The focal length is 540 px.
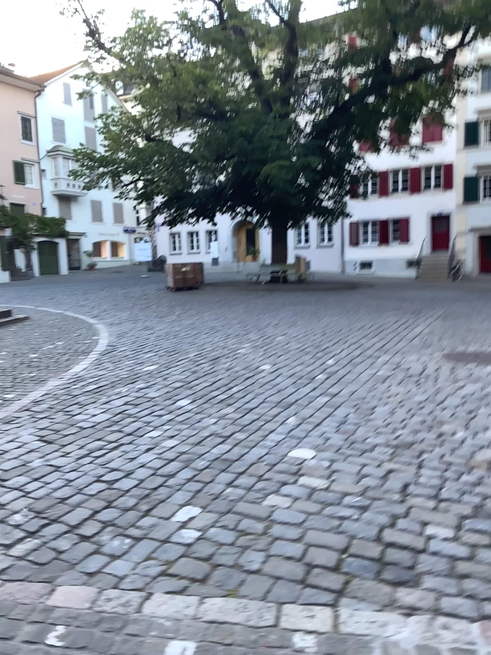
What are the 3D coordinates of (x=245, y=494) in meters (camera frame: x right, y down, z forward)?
(0.01, 0.98, 3.06)

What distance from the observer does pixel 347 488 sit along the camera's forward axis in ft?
10.1

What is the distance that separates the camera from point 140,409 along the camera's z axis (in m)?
4.62

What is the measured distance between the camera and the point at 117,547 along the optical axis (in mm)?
2539

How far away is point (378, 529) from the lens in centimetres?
263

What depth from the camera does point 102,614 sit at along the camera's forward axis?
6.76 ft

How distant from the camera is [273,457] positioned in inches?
140

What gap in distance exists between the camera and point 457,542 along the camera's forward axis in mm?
2488

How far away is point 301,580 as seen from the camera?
2229 mm

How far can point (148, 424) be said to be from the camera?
4.25m

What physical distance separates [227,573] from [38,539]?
0.98 meters

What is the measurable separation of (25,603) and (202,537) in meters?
0.81

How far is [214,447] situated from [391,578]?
1742mm

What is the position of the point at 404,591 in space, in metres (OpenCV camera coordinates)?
(0.63, 1.08, 2.16)

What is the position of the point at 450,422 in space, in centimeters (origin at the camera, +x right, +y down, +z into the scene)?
(153, 76, 403)

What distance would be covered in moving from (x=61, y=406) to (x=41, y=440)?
0.78 metres
